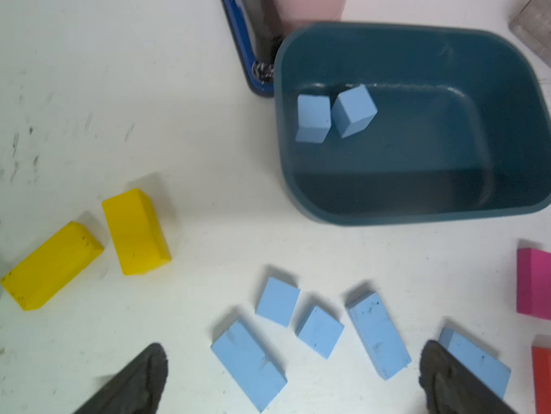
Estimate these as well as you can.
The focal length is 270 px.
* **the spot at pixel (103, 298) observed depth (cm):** 23.3
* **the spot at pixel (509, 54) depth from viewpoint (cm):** 23.9
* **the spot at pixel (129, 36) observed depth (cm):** 28.3
